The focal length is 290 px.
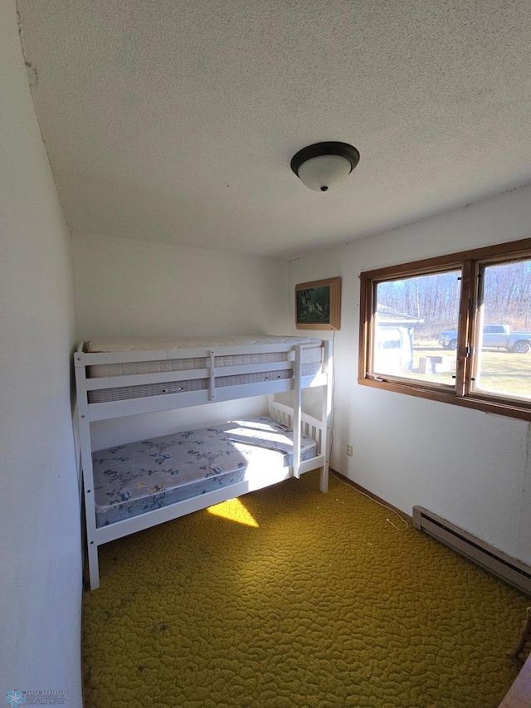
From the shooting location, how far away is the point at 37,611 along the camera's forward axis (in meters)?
0.65

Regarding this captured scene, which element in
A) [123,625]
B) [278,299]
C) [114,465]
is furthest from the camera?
[278,299]

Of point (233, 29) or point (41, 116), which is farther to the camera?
point (41, 116)

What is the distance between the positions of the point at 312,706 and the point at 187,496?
44.2 inches

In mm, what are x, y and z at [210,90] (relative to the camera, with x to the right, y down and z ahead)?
(-170, -811, 882)

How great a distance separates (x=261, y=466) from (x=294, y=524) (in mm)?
494

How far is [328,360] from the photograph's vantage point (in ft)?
8.11

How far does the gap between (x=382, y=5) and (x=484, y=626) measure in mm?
2445

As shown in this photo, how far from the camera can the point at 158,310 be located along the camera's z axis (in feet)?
8.66

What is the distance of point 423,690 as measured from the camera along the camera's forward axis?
1.20 metres

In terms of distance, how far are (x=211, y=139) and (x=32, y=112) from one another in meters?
0.58

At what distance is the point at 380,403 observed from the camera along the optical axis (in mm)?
2379

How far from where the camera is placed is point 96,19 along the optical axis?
0.68 metres

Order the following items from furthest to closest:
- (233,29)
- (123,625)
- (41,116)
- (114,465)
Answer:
(114,465), (123,625), (41,116), (233,29)

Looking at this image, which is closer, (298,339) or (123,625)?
(123,625)

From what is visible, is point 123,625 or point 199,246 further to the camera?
point 199,246

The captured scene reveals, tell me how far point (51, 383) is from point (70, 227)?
169 centimetres

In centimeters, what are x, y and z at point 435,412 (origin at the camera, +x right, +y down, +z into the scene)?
(119, 41, 201)

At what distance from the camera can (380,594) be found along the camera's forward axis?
1615mm

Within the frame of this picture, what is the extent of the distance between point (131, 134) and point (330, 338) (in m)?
2.15

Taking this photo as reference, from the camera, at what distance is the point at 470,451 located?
6.02 feet

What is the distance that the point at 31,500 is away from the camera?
0.67 metres

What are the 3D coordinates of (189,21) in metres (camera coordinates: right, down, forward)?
(-0.18, -0.79, 0.68)
